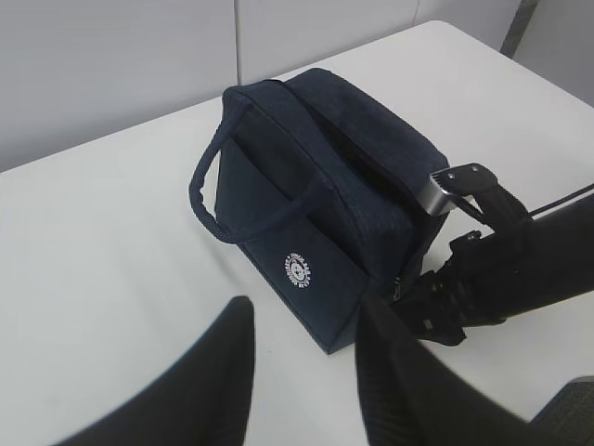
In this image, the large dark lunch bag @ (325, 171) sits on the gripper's right.
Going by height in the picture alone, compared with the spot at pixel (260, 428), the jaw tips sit higher.
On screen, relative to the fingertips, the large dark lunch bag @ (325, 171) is higher.
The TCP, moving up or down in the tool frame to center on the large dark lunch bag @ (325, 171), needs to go 2.0 centimeters down.
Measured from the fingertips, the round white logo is 30.2 centimeters away.
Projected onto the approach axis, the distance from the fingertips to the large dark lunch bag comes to 22.6 centimeters.
